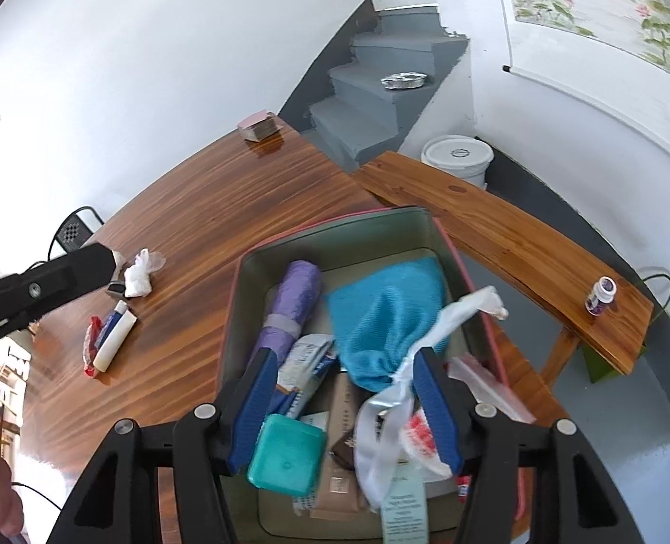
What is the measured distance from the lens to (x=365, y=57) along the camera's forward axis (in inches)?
58.12

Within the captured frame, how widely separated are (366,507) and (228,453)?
0.480 ft

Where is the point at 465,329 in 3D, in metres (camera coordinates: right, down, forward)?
(0.099, 0.044, 0.204)

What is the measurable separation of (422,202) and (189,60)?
169.2 cm

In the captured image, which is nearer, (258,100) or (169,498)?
(169,498)

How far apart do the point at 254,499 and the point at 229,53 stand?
2037 millimetres

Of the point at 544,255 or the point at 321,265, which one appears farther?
the point at 544,255

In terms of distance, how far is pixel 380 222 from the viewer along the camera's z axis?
0.827 ft

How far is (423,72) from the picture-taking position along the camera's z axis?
1048mm

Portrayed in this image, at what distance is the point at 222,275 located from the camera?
34.6 cm

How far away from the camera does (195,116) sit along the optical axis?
62.31 inches

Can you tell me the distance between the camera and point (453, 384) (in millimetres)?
87

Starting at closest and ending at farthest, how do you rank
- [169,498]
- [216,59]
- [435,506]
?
[435,506]
[169,498]
[216,59]

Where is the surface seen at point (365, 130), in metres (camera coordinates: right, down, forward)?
(0.143, -0.684, 1.297)

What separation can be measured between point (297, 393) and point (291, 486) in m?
0.065

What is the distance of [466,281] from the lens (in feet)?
0.571

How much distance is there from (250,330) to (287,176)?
0.954 ft

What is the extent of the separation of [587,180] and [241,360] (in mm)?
1121

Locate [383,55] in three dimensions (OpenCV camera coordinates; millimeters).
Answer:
(253, -1185, 1269)

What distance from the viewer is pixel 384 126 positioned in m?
1.274

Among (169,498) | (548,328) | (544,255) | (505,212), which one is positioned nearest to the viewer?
(169,498)

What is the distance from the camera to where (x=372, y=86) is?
1.192m

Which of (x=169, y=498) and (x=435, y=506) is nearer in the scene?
(x=435, y=506)
